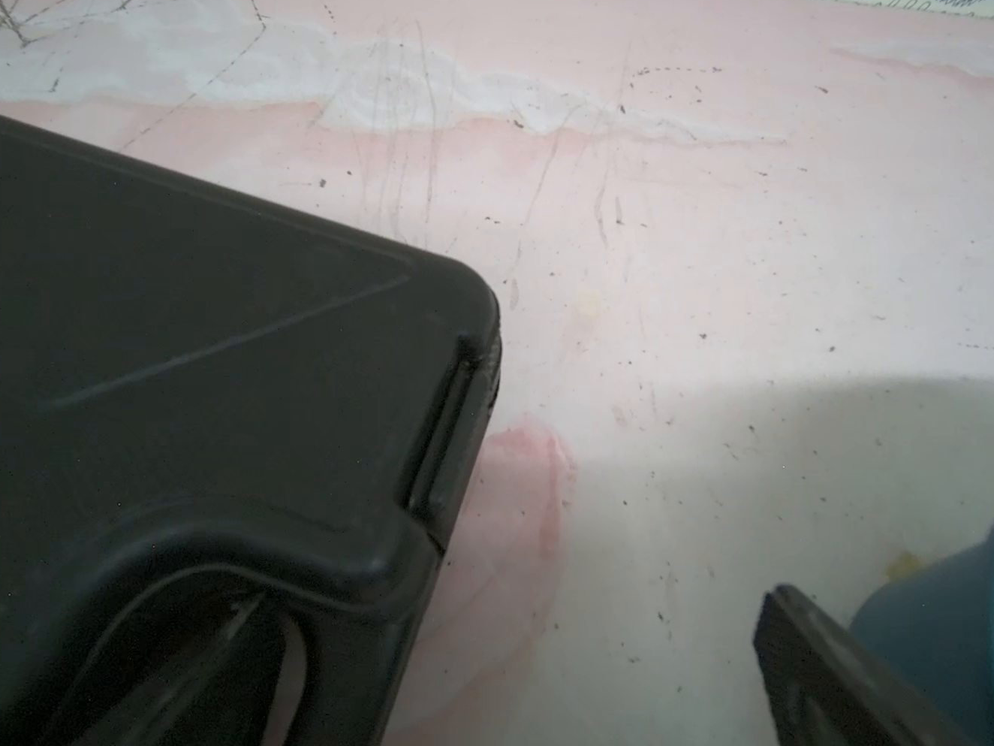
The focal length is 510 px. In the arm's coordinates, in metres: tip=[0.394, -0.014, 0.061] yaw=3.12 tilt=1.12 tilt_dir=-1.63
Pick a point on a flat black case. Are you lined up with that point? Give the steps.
Flat black case: pixel (121, 361)
Going straight down, the gripper lands at: (506, 651)
Gap right in the picture ≈ -0.077 m
Gap up in the picture ≈ 0.035 m
Picture right, in the arm's axes = (cos(yaw), sin(yaw)) = (cos(3.12), sin(3.12)) = (-1.000, 0.022)
Picture up, in the arm's axes = (-sin(yaw), cos(yaw)) = (-0.022, -1.000)
Move = gap right × picture right + gap up × picture up = -0.077 × (-1.000, 0.022) + 0.035 × (-0.022, -1.000) = (0.076, -0.037) m
Goal = tip + move = (0.394, -0.014) + (0.076, -0.037) = (0.470, -0.051) m
Length of the move = √(0.076² + (-0.037)²) = 0.085 m
Lined up (within 0.02 m)? 0.085 ≥ 0.02, so no
